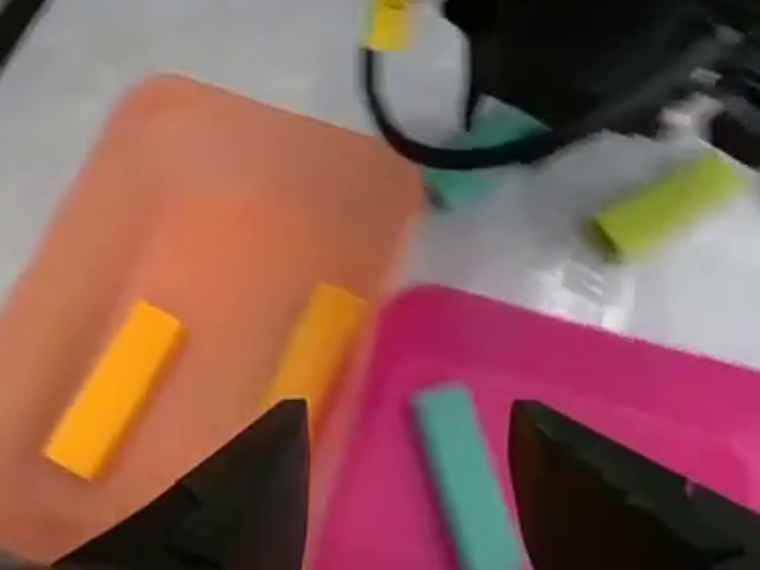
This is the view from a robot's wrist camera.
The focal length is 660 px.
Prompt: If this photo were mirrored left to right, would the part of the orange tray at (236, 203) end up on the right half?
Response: yes

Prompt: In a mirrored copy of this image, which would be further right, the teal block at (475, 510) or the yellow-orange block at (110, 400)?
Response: the yellow-orange block

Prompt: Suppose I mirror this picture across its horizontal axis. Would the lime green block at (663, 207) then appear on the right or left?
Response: right

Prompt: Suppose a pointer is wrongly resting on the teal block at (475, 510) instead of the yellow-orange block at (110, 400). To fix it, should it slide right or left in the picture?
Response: left

